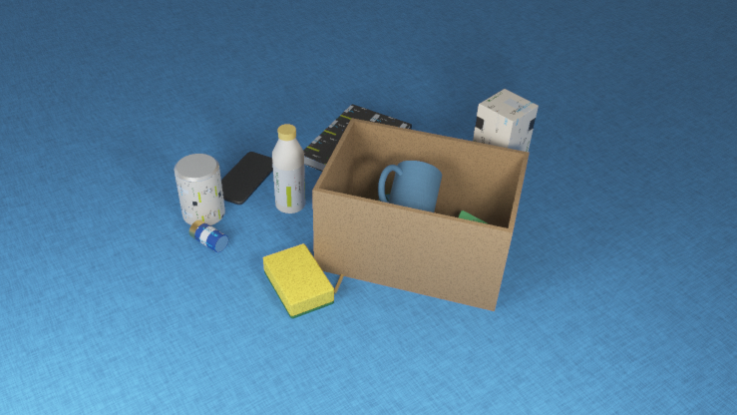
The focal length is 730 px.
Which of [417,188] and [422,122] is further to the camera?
[422,122]

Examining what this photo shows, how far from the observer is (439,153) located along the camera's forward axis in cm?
122.0

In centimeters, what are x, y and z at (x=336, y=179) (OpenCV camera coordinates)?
(-5.2, -4.6, 118.9)

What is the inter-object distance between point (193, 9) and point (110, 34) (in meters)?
0.227

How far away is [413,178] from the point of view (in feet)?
3.801

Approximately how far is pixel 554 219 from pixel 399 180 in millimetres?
327

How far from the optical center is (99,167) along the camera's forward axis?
1.382m

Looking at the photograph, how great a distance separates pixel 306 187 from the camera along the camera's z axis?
1358mm

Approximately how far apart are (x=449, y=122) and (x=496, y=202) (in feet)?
1.092

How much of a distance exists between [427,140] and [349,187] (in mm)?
173

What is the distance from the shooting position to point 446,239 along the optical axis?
3.530 ft

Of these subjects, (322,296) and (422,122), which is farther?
(422,122)

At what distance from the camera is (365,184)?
130.9cm

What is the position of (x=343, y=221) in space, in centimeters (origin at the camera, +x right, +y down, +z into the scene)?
(-3.8, 2.2, 111.2)

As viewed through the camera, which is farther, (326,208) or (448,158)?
(448,158)

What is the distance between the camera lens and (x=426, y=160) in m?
1.236

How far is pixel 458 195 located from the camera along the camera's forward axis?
1265 mm
